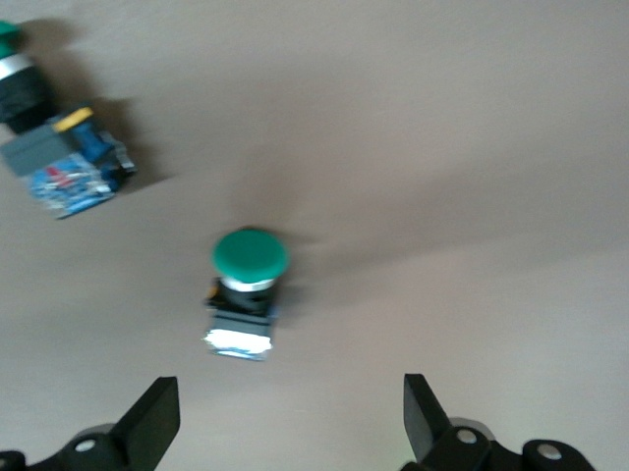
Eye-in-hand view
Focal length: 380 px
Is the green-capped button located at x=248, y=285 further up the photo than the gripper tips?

Yes.

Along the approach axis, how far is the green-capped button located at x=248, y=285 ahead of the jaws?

Along the tool axis, the green-capped button located at x=248, y=285 sits beyond the tool tip by 4 cm.

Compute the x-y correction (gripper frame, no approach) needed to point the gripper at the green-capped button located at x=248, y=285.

Aligning the claw with the green-capped button located at x=248, y=285 in the gripper frame takes 3 cm left and 4 cm up.

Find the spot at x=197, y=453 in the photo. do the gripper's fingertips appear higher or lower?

In the photo, the gripper's fingertips appear higher than the spot at x=197, y=453.

